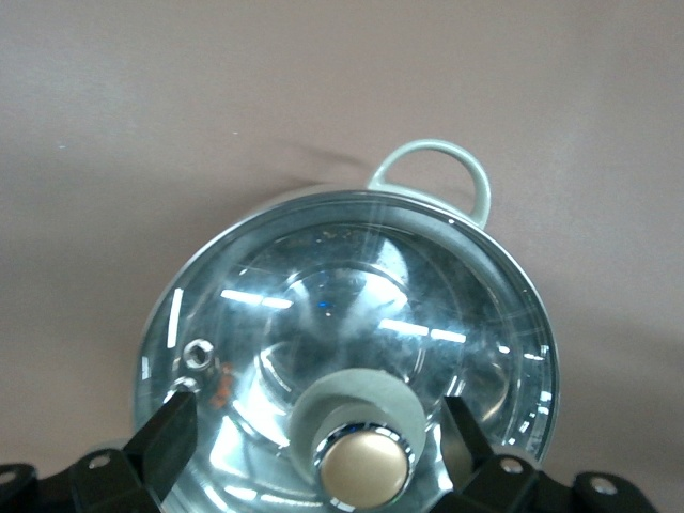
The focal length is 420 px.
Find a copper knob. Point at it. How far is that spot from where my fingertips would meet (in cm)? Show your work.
Where the fingertips would meet: at (319, 417), depth: about 16.4 cm
Copper knob: at (368, 467), depth: about 17.3 cm
Forward = object depth - fingertip depth = 17.3 - 16.4 = 0.9 cm
Right of the fingertips: about 2.0 cm
Down from the fingertips: about 2.4 cm
Straight-line distance = sqrt(forward^2 + right^2 + down^2) = sqrt(0.9^2 + 2.0^2 + 2.4^2) = 3.3 cm
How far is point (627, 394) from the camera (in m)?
0.401
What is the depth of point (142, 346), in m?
0.215
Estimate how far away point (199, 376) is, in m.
0.247
